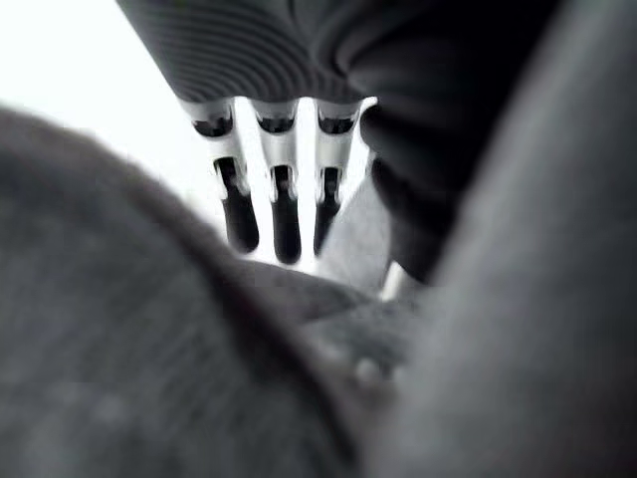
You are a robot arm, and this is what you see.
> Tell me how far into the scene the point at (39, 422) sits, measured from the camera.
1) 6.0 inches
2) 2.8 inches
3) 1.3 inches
2
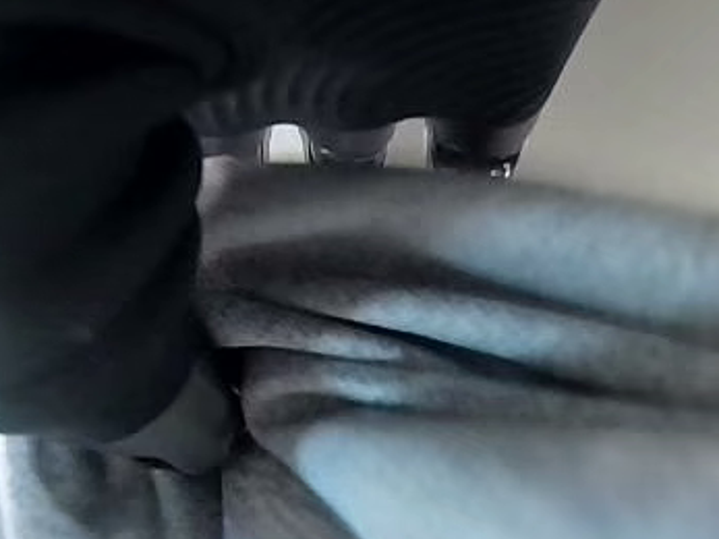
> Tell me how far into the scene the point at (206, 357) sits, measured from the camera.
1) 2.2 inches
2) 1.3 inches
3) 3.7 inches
3
